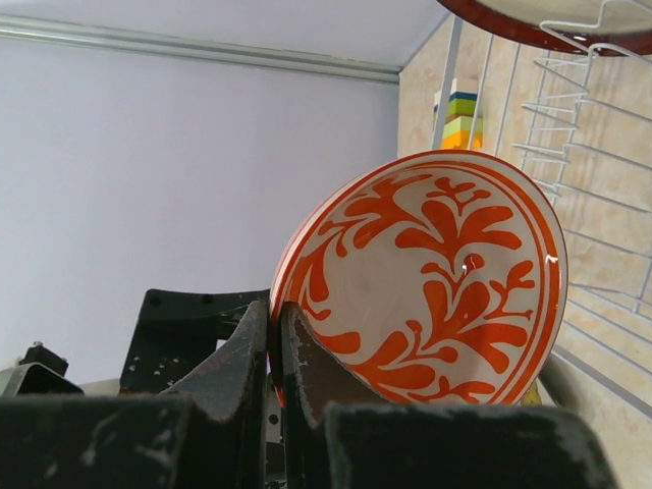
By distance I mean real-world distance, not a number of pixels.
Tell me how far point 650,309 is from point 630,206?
0.08m

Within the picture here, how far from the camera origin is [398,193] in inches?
6.46

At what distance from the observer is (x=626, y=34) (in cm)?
34.0

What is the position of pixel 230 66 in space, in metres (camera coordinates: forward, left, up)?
(0.885, 0.195, 0.362)

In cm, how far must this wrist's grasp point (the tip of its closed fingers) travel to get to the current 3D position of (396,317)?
5.1

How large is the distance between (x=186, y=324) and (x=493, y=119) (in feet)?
1.57

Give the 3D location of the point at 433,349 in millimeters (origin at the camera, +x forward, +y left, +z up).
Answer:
(177, -42, -42)

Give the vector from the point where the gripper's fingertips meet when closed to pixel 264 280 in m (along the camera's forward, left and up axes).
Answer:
(0.715, 0.106, -0.050)

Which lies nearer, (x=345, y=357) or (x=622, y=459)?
(x=345, y=357)

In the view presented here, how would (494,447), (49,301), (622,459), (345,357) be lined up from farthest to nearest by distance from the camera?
(49,301), (622,459), (345,357), (494,447)

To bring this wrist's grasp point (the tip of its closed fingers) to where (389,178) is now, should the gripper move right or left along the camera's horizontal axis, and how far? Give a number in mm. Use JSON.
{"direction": "right", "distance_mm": 39}

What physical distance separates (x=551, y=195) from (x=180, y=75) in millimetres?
715

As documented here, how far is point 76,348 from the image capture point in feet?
2.54

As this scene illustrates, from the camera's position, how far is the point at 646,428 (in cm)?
34.7

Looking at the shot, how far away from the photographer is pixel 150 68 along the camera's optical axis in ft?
2.79

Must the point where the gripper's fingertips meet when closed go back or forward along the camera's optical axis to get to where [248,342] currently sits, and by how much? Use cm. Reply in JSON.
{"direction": "back", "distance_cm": 4.7}

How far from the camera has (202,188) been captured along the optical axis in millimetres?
852

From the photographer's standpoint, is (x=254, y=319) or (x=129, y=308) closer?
(x=254, y=319)

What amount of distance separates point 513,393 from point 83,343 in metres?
0.81

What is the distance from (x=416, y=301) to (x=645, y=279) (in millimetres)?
276

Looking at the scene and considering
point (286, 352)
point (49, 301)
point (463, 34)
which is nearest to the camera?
point (286, 352)

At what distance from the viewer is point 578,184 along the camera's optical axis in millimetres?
430

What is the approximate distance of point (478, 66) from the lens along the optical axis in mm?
618

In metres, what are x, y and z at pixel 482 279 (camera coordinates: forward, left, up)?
(0.179, -0.061, -0.014)

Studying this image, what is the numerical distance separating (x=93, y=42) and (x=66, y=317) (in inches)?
20.93

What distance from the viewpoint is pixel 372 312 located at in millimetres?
169

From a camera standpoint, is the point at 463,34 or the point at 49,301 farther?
the point at 49,301
